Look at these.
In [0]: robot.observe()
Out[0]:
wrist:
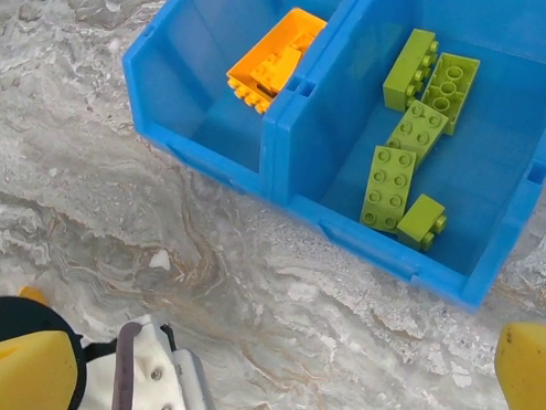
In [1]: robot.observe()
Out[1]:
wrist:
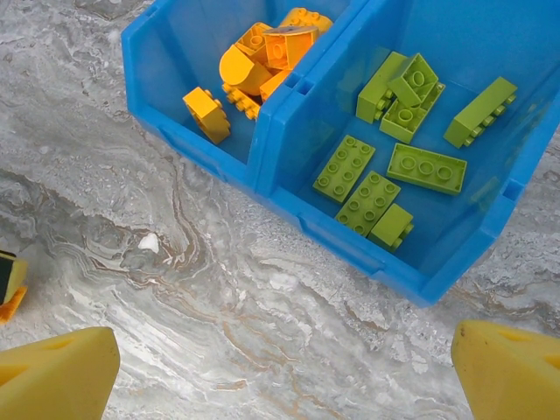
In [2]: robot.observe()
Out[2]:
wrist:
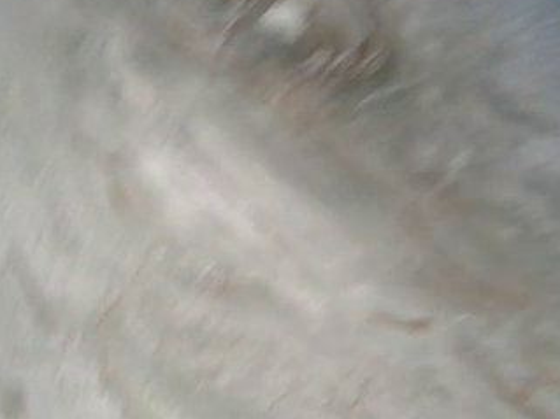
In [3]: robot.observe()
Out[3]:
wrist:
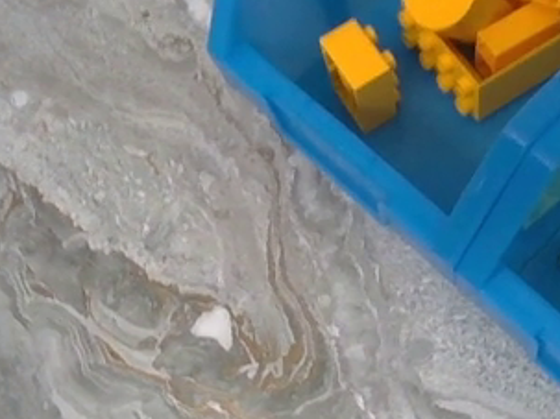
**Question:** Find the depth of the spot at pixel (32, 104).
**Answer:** 41.5 cm

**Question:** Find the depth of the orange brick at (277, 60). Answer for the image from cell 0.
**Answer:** 41.5 cm

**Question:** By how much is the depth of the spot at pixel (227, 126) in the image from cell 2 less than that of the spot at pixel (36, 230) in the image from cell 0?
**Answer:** 13.4 cm

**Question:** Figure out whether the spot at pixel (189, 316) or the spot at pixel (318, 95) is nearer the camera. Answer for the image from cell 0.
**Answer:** The spot at pixel (318, 95)

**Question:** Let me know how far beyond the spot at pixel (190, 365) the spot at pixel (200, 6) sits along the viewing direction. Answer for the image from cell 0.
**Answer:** 12.4 cm

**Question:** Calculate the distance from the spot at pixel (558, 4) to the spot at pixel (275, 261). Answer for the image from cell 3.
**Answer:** 17.7 cm

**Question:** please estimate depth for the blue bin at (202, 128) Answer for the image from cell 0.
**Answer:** 42.8 cm

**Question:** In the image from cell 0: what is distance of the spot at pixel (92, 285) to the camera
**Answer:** 40.2 cm

